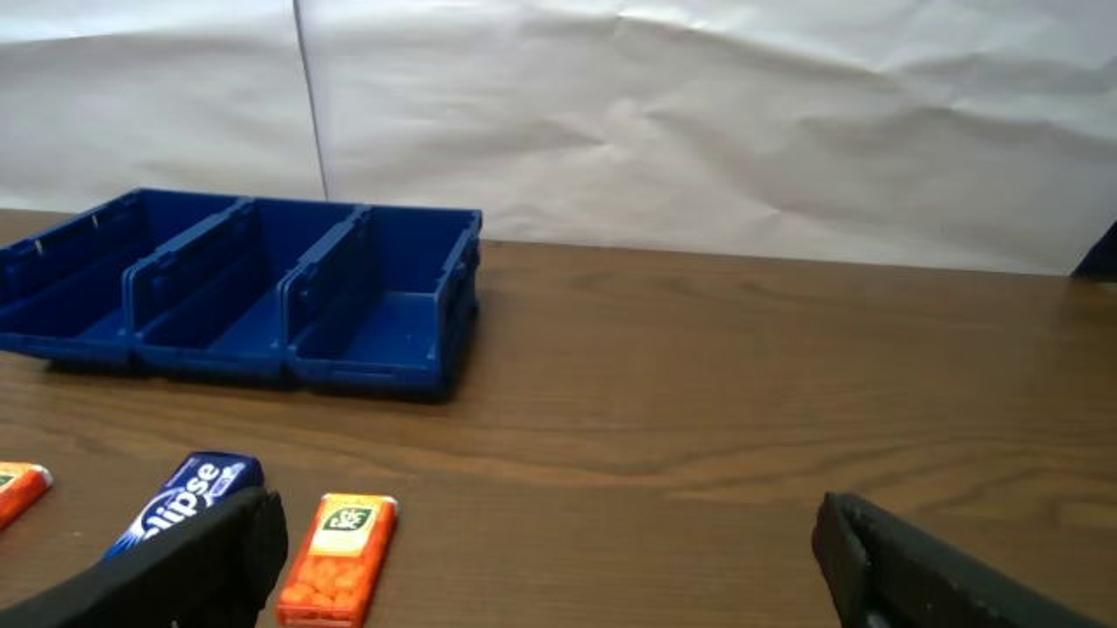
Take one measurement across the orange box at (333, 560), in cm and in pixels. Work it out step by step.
Actual size ≈ 3.8 cm
Edge pixels: (300, 549), (378, 575)
Size in the image = √((378 - 300)² + (575 - 549)²) = 82 px
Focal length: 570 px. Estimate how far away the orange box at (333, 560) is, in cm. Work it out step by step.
Distance = focal length · actual size / size in the image = 570 · 3.8 / 82 = 26.4 cm
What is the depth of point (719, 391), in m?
0.41
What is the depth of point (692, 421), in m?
0.38
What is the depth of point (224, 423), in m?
0.36
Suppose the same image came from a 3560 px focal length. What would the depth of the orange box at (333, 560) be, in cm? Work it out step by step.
Distance = focal length · actual size / size in the image = 3560 · 3.8 / 82 = 165.0 cm
